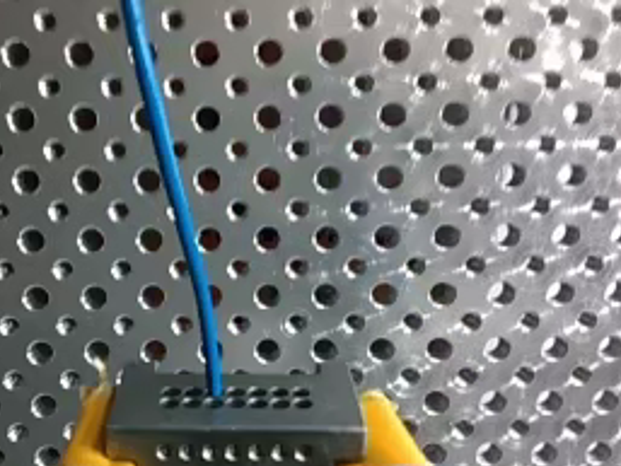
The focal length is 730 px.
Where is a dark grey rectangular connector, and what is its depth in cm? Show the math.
Pixel: (267, 438)
Edge pixels: (109, 427), (363, 427)
Apparent span = 363 - 109 = 254 px
Physical span ≈ 4.0 cm
Distance = focal length * physical span / apparent span = 730 * 4.0 / 254 = 11.5 cm
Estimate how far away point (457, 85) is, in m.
0.23
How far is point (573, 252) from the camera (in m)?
0.25
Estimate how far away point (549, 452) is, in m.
0.27
